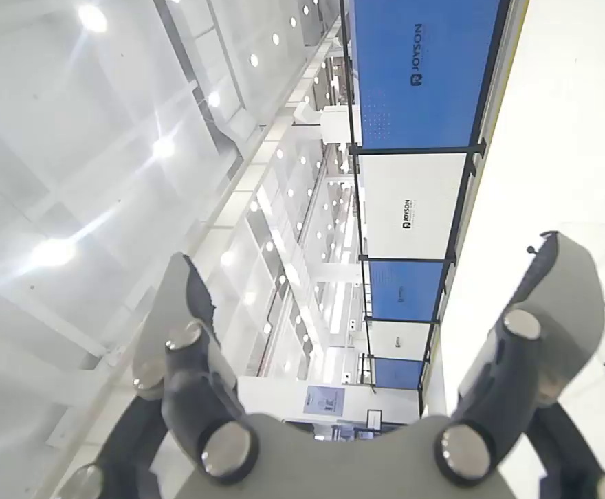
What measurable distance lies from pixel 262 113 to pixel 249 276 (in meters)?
3.570

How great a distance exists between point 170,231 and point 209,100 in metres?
2.437

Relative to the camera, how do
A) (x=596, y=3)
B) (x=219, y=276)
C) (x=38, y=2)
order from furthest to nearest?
(x=219, y=276)
(x=38, y=2)
(x=596, y=3)

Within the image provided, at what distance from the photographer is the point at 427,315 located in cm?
398.7

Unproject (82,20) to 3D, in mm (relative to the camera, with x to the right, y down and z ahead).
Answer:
(-2518, -2708, 4031)

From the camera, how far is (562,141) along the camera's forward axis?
0.237m

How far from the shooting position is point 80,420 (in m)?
5.520

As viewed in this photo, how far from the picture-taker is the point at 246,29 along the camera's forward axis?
240.97 inches

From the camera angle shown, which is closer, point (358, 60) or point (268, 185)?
point (358, 60)

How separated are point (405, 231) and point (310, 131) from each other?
461.6 centimetres

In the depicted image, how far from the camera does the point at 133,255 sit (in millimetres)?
5279

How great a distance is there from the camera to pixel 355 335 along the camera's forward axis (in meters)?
6.911

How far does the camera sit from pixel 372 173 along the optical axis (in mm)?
2650

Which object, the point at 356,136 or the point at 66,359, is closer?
the point at 356,136

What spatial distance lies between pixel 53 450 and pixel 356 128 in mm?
6241

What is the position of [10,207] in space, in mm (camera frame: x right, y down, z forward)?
(-3089, -480, 3938)

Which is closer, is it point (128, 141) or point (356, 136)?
point (356, 136)

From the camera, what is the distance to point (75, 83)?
162.99 inches

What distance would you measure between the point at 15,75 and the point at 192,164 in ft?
7.908

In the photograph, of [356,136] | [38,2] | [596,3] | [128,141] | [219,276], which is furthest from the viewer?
[219,276]

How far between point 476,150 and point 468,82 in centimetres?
53.9

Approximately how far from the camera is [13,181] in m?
3.881

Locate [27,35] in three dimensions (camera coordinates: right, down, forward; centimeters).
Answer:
(-279.4, -225.1, 367.4)
